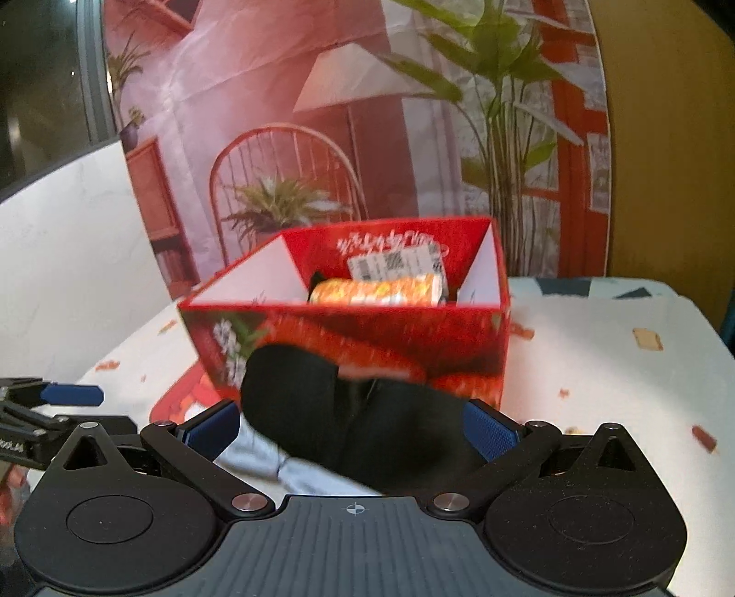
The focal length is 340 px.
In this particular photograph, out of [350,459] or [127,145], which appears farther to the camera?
[127,145]

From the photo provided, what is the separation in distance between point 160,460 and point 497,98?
67.2 cm

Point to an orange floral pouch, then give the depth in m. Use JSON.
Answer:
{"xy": [375, 292], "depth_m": 0.404}

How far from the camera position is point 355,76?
54.3 centimetres

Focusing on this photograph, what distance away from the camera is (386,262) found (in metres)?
0.469

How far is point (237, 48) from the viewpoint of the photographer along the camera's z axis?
0.564m

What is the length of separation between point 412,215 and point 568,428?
52.8cm

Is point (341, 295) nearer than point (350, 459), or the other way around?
point (350, 459)

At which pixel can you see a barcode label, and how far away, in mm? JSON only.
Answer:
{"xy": [395, 264], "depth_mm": 466}

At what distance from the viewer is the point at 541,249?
59.7cm

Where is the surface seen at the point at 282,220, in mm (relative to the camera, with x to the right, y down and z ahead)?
(-169, -239, 782)

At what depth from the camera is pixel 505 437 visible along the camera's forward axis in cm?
9.5

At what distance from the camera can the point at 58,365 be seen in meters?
0.994

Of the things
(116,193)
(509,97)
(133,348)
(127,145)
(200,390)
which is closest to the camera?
(200,390)

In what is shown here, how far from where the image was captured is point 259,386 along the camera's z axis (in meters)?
0.292

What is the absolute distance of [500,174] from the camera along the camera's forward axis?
22.06 inches

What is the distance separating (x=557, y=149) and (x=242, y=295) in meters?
0.587

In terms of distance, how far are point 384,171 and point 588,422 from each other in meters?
0.572

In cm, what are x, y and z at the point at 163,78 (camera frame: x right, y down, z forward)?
(-51.2, -65.4, 64.8)
